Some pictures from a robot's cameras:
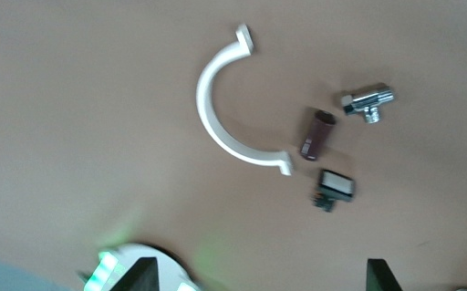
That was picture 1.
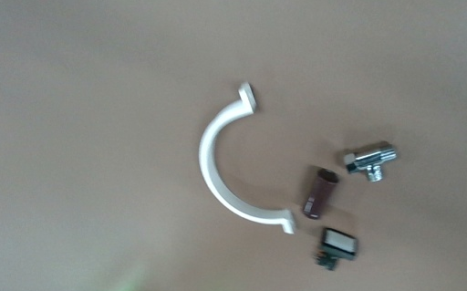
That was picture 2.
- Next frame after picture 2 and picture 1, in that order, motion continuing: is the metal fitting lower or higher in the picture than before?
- Higher.
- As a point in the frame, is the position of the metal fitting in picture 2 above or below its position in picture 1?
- Below.
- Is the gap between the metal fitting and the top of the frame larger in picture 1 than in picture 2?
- No.
